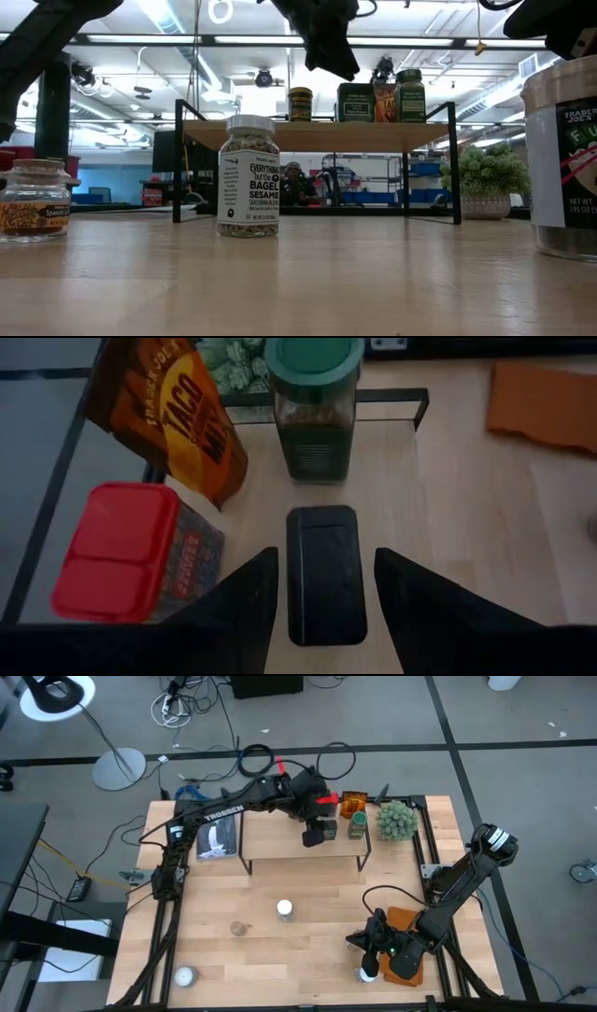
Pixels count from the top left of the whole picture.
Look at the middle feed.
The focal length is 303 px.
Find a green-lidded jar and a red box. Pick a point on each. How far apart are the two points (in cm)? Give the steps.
Green-lidded jar: pixel (314, 403), depth ~ 13.6 cm
Red box: pixel (135, 552), depth ~ 12.4 cm
Offset across the image ~ 9.9 cm
Depth offset = 13.6 - 12.4 = 1.2 cm
Distance = sqrt(offset across the image**2 + depth offset**2) = sqrt(9.9**2 + 1.2**2) = 10.0 cm
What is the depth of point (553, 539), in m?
0.32
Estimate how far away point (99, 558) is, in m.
0.12
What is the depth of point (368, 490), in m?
0.20
